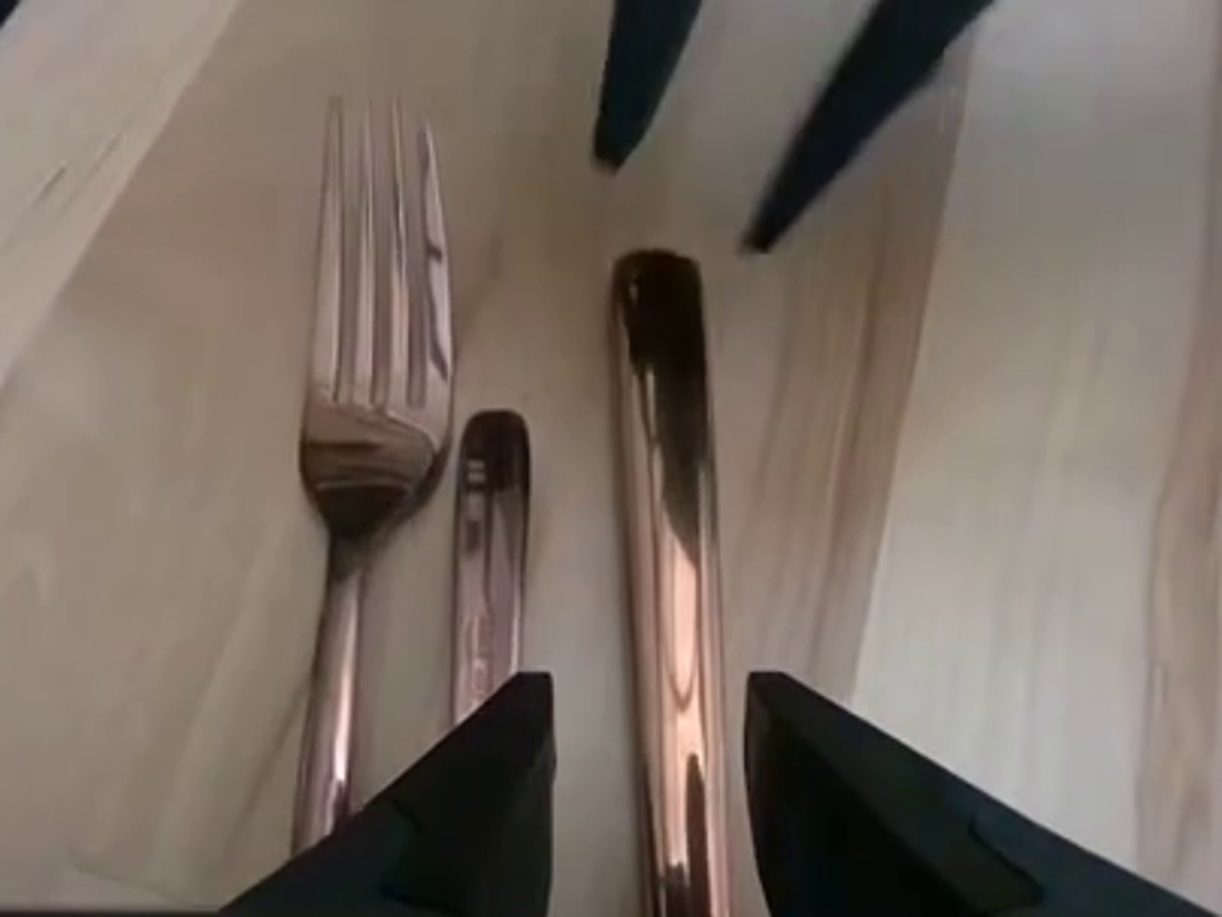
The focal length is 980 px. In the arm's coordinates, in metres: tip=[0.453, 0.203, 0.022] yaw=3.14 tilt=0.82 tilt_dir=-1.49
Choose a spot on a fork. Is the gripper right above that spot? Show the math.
Fork: pixel (370, 322)
Going straight down, the gripper lands at: (653, 755)
Gap right in the picture ~ -0.044 m
Gap up in the picture ~ 0.071 m
Picture right, in the arm's axes = (cos(yaw), sin(yaw)) = (cos(3.14), sin(3.14)) = (-1.000, 0.002)
Picture up, in the arm's axes = (-sin(yaw), cos(yaw)) = (-0.002, -1.000)
Move = gap right * picture right + gap up * picture up = -0.044 * (-1.000, 0.002) + 0.071 * (-0.002, -1.000) = (0.044, -0.071) m
New position = tip + move = (0.453, 0.203) + (0.044, -0.071) = (0.497, 0.132) m
Length of the move = sqrt(0.044**2 + (-0.071)**2) = 0.084 m
Lined up (within 0.02 m)? 0.084 >= 0.02, so no
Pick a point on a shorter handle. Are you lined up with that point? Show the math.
Shorter handle: pixel (491, 534)
Going straight down, the gripper lands at: (653, 755)
Gap right in the picture ~ -0.023 m
Gap up in the picture ~ 0.033 m
Picture right, in the arm's axes = (cos(yaw), sin(yaw)) = (cos(3.14), sin(3.14)) = (-1.000, 0.002)
Picture up, in the arm's axes = (-sin(yaw), cos(yaw)) = (-0.002, -1.000)
Move = gap right * picture right + gap up * picture up = -0.023 * (-1.000, 0.002) + 0.033 * (-0.002, -1.000) = (0.023, -0.033) m
New position = tip + move = (0.453, 0.203) + (0.023, -0.033) = (0.476, 0.170) m
Length of the move = sqrt(0.023**2 + (-0.033)**2) = 0.040 m
Lined up (within 0.02 m)? 0.040 >= 0.02, so no
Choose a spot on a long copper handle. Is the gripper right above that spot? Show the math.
Long copper handle: pixel (654, 506)
Going straight down, the gripper lands at: (653, 755)
Gap right in the picture ~ 0.001 m
Gap up in the picture ~ 0.036 m
Picture right, in the arm's axes = (cos(yaw), sin(yaw)) = (cos(3.14), sin(3.14)) = (-1.000, 0.002)
Picture up, in the arm's axes = (-sin(yaw), cos(yaw)) = (-0.002, -1.000)
Move = gap right * picture right + gap up * picture up = 0.001 * (-1.000, 0.002) + 0.036 * (-0.002, -1.000) = (-0.001, -0.036) m
New position = tip + move = (0.453, 0.203) + (-0.001, -0.036) = (0.452, 0.167) m
Length of the move = sqrt((-0.001)**2 + (-0.036)**2) = 0.036 m
Lined up (within 0.02 m)? 0.036 >= 0.02, so no
